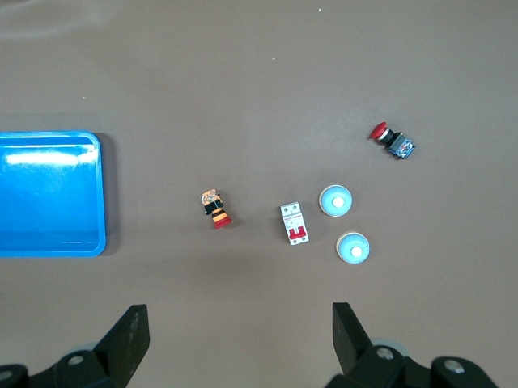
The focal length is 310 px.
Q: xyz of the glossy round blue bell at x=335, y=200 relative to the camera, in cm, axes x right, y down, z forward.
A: (14.2, 0.9, 59.8)
